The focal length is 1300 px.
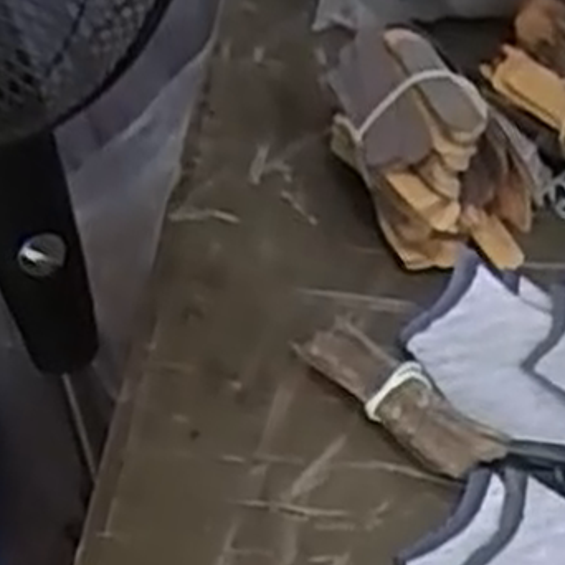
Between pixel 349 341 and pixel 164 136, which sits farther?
pixel 164 136

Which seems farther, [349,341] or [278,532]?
[349,341]

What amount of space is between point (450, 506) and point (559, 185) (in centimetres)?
20.1

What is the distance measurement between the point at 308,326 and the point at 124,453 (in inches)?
3.85

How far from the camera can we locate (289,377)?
0.525 metres

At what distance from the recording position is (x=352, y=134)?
600mm

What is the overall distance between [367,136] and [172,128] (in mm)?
274

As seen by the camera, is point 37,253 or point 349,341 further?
point 37,253

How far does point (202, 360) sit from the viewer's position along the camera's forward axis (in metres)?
0.533

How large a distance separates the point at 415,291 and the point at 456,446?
0.375 ft

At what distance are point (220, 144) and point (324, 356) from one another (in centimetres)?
17.8

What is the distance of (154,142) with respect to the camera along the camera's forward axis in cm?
85.1

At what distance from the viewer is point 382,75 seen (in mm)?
623

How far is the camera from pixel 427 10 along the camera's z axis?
29.60 inches

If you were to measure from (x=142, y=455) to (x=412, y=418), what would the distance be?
104 mm

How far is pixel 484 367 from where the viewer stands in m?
0.522

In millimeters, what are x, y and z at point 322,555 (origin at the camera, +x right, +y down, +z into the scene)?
(14, 97, 456)

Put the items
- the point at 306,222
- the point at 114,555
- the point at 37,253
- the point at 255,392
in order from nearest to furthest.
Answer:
the point at 114,555 → the point at 255,392 → the point at 306,222 → the point at 37,253

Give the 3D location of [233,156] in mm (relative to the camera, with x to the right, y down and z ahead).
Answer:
(-24, -62, 649)

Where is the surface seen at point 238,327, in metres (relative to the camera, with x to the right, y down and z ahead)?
(-0.019, 0.019, 0.553)

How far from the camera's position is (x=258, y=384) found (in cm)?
52.2

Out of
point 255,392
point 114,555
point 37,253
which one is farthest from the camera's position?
point 37,253

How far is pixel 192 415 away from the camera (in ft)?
1.672
